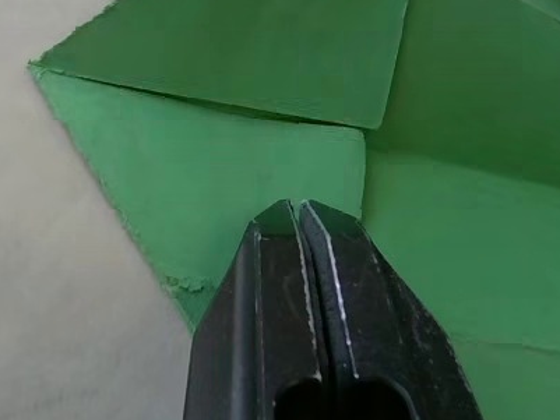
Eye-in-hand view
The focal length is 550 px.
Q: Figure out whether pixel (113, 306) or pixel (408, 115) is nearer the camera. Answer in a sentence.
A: Between pixel (408, 115) and pixel (113, 306), the one more in the foreground is pixel (113, 306).
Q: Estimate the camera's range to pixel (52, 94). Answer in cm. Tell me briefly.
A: By my estimate, pixel (52, 94) is 10.3cm from the camera.
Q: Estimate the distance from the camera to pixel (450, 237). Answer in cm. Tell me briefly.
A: Looking through the camera, pixel (450, 237) is about 11.1cm away.
